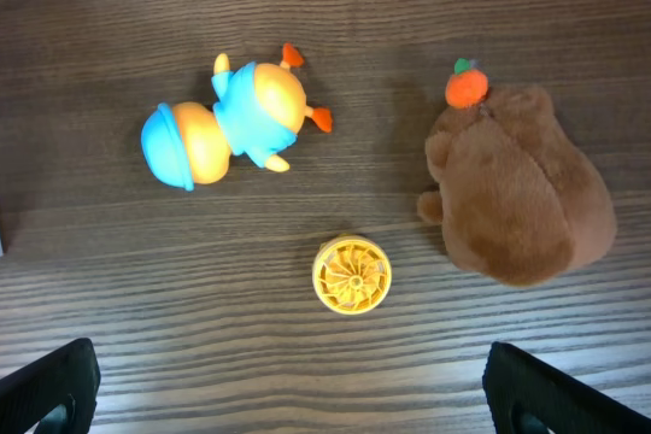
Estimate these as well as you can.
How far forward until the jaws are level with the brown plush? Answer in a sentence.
Moving straight along its axis, the tool tip reaches the level of the brown plush after 10.2cm.
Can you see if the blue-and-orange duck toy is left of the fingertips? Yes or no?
yes
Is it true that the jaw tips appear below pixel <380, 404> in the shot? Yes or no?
No.
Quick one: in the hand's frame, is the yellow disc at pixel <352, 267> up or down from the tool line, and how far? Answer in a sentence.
The TCP, moving up or down in gripper coordinates to center on the yellow disc at pixel <352, 267>, needs to go 6.3cm down.
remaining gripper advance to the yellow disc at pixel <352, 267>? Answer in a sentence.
The fingertips would draw level with the yellow disc at pixel <352, 267> after a forward move of 14.3cm.
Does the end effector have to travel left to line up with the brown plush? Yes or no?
no
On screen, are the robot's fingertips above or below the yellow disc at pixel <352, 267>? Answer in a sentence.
The robot's fingertips appear below the yellow disc at pixel <352, 267> in the 2D image.
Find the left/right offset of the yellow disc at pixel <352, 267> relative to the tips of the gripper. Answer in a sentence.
The sideways correction needed to align the end effector with the yellow disc at pixel <352, 267> is 3.6cm right.
